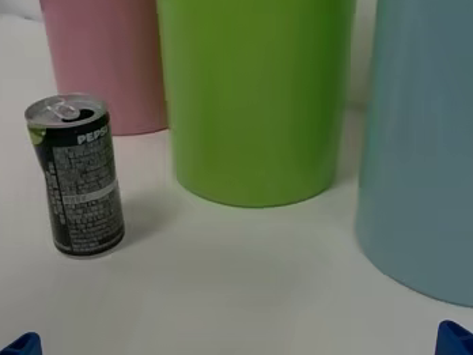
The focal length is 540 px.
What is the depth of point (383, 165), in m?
0.33
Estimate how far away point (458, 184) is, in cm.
29.8
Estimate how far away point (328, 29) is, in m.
0.37
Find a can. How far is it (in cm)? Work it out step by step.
Pixel: (76, 174)
Edges: (61, 94), (99, 254)
Size in pixels = √((99 - 61)² + (254 - 94)²) = 164 px
Physical size ≈ 11.3 cm
Distance from the camera = focal length · physical size / size in pixels = 540 · 11.3 / 164 = 37.2 cm
